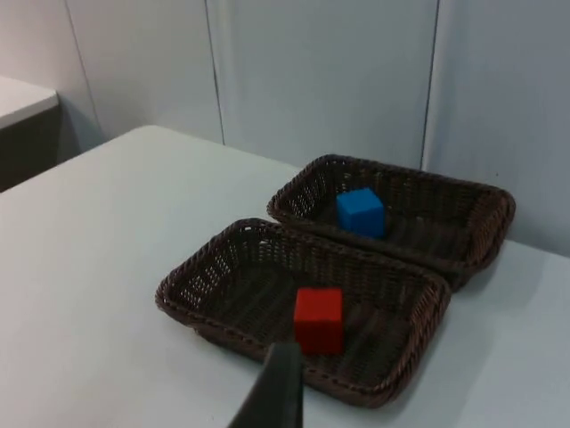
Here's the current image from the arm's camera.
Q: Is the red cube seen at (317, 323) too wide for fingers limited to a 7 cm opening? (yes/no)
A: No.
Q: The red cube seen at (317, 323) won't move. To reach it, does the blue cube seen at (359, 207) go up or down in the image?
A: Down.
